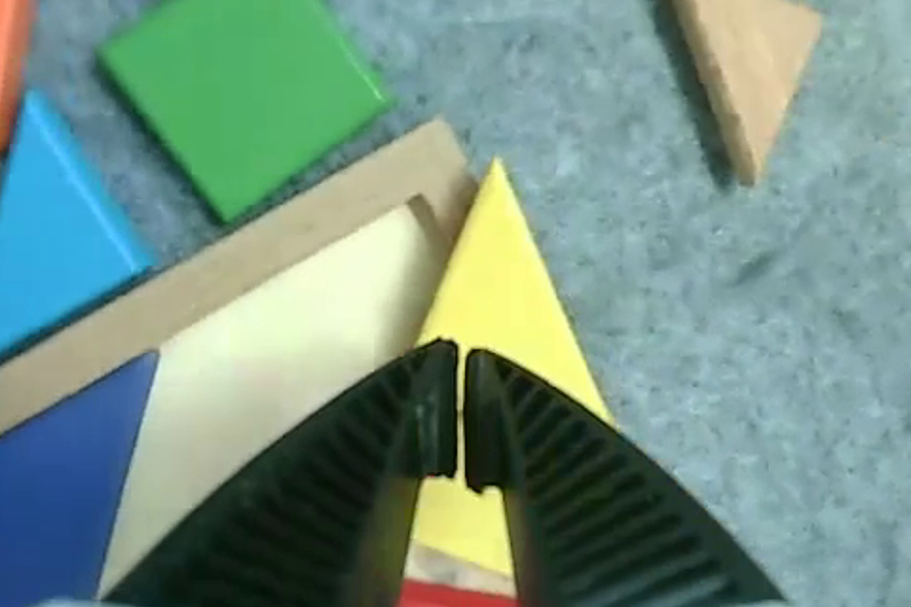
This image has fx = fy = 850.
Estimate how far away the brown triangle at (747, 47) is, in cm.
15.6
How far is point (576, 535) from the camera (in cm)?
8.8
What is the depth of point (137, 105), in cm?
14.2
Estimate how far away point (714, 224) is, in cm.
16.9
